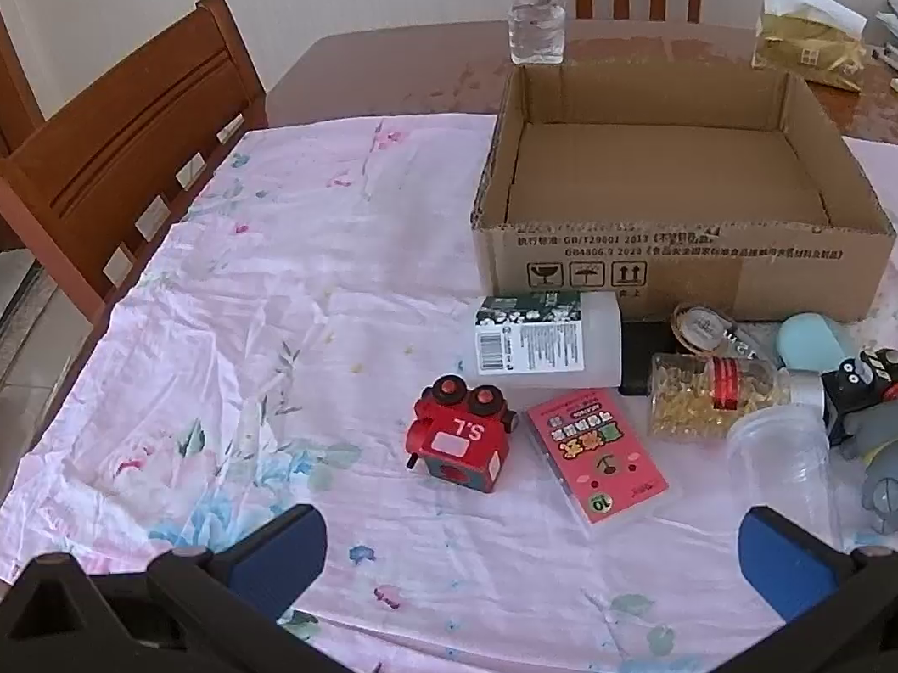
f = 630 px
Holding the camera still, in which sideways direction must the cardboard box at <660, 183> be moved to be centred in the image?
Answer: left
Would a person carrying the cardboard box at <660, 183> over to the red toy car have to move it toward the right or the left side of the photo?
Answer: left
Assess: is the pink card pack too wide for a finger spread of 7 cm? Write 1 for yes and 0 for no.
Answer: 0
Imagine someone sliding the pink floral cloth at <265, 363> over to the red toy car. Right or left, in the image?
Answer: right
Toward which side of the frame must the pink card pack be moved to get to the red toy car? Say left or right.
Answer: left
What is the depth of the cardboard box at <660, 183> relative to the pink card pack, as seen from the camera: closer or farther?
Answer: farther
